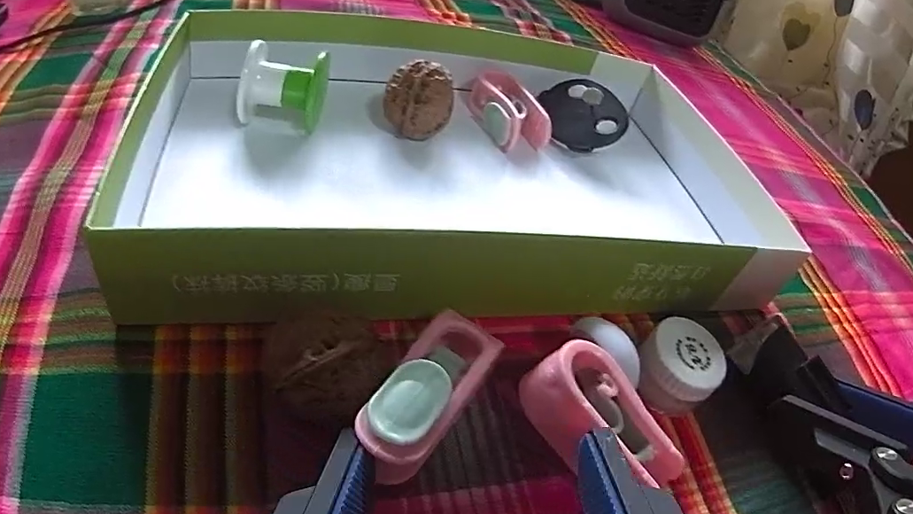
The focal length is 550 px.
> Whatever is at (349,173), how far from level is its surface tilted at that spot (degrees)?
~2°
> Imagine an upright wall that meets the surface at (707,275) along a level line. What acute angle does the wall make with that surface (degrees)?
~1°
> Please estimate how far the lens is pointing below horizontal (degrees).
~43°
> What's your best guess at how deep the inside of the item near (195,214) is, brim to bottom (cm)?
~3.6 cm
